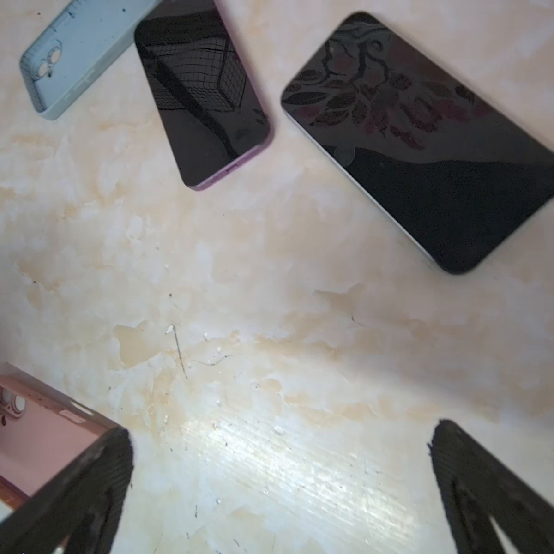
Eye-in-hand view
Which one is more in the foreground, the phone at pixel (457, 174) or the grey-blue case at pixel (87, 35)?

phone

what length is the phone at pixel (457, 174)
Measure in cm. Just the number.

14.4

